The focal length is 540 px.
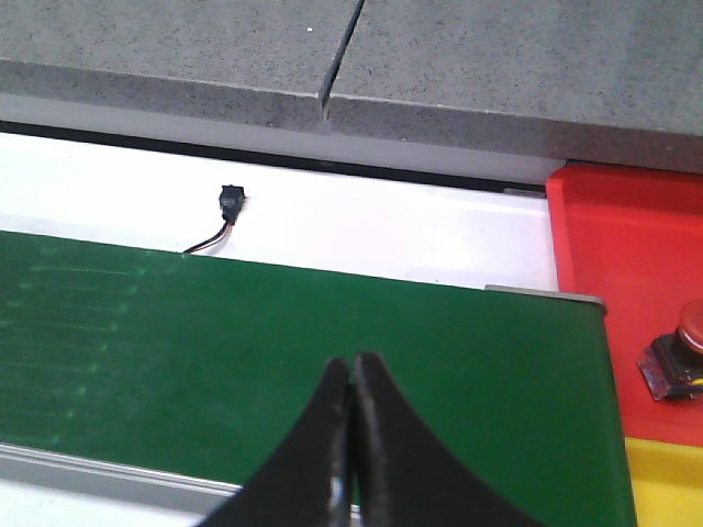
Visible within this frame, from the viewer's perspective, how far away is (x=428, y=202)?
517 millimetres

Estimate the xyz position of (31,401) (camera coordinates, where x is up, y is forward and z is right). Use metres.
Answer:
(-0.087, 0.314, -0.182)

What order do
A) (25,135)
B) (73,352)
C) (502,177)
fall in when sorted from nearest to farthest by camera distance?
(73,352), (502,177), (25,135)

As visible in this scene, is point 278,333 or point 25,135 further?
point 25,135

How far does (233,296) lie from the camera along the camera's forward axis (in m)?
0.361

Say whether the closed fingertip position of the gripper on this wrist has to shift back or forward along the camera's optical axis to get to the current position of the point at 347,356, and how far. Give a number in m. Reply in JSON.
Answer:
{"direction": "forward", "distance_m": 0.216}

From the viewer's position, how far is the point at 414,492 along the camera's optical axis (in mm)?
66

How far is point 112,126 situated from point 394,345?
398 millimetres

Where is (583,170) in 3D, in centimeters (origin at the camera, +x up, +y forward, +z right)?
(7.2, 48.6, 21.0)

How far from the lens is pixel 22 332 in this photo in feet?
1.129

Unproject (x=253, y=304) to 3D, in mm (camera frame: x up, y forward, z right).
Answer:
(-36, 357, -63)

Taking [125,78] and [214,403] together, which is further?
[125,78]

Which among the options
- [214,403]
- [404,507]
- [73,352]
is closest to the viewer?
[404,507]

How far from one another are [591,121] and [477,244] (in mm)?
135

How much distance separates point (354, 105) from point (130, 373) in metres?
0.280

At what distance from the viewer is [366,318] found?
0.350m

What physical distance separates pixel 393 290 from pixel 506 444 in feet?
0.383

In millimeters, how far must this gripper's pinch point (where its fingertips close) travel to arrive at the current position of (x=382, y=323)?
233

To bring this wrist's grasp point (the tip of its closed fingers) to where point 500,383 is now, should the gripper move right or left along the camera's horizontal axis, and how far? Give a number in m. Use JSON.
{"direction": "right", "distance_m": 0.087}

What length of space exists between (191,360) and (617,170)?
1.279 feet

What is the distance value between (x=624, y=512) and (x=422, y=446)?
0.260m

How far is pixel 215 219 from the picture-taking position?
502 mm

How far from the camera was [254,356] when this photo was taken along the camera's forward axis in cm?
33.3

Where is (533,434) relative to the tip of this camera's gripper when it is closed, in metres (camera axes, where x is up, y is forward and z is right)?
(-0.070, 0.186, 0.100)

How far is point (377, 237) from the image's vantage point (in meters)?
0.487

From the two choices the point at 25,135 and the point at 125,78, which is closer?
the point at 125,78

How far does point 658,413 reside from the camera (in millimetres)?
378
